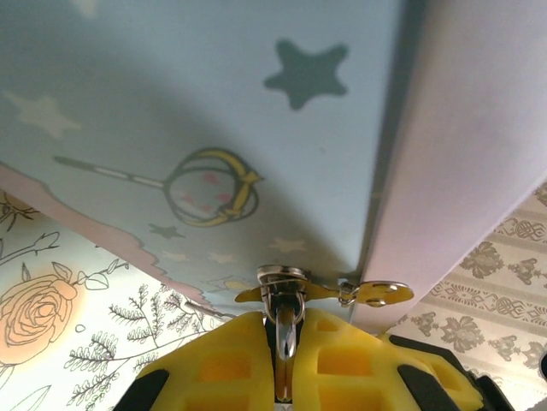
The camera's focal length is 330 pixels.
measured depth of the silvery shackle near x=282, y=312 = 75 mm
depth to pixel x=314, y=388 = 57 mm
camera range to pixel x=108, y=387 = 135 mm
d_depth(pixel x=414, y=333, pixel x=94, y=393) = 498 mm
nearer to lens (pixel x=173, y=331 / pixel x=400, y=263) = pixel x=400, y=263
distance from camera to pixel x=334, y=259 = 70 mm
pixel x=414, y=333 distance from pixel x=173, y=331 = 576 mm
